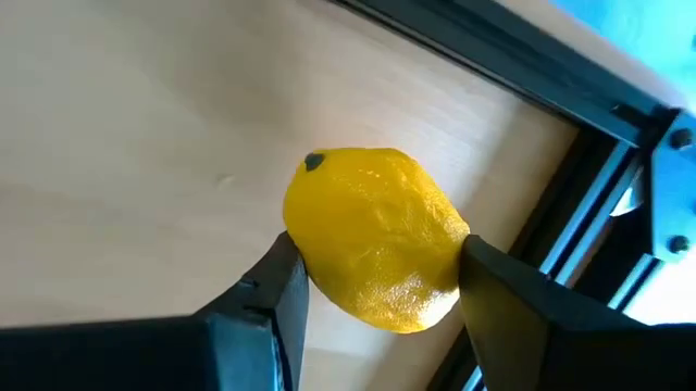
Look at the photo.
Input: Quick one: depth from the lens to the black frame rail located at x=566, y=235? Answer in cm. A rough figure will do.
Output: 16 centimeters.
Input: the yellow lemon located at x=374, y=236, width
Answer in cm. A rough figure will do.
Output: My estimate is 6 centimeters.
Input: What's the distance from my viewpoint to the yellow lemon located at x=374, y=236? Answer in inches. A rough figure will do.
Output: That's 3 inches.
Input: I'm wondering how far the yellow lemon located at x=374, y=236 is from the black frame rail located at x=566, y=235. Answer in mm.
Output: Best guess: 118 millimeters.
